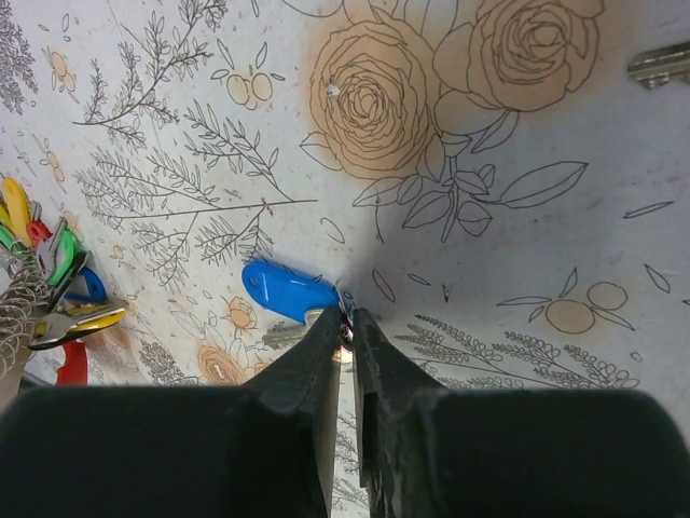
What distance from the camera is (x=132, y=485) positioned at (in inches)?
1.17

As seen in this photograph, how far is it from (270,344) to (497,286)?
109 mm

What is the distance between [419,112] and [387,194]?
0.083ft

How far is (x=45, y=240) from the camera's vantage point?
265mm

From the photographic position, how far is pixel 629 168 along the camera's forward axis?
0.088 m

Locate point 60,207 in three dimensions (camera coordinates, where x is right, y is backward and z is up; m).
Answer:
(-0.167, -0.241, 0.032)

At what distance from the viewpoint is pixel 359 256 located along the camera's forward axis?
139 millimetres

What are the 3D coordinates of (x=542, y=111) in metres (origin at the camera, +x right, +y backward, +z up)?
(0.043, -0.092, 0.033)

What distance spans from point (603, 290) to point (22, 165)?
11.70 inches

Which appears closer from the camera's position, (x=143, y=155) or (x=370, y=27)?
(x=370, y=27)

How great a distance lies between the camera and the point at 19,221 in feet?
0.899

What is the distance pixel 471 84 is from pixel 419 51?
15 mm

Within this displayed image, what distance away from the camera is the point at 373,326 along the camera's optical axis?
119 mm

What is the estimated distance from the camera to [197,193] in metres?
0.169

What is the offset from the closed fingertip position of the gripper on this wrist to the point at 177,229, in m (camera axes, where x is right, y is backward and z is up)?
(-0.076, -0.039, 0.034)

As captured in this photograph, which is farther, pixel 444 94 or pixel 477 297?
pixel 477 297

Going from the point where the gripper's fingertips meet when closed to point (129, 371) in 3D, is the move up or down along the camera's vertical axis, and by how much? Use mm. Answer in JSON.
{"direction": "down", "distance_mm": 59}

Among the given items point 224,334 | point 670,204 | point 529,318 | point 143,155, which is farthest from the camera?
point 224,334

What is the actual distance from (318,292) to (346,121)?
0.062 metres

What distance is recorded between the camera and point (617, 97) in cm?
8.4

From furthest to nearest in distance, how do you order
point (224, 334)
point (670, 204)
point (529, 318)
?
point (224, 334) > point (529, 318) > point (670, 204)

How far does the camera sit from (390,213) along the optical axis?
12.5 centimetres

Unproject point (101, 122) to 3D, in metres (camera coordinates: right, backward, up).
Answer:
(-0.108, -0.182, 0.062)

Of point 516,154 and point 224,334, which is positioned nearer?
point 516,154

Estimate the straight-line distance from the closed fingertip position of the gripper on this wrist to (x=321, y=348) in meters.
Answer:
0.048

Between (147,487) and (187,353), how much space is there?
226 millimetres

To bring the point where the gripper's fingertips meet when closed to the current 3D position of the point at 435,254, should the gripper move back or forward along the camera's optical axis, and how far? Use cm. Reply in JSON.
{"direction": "back", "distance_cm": 2.6}
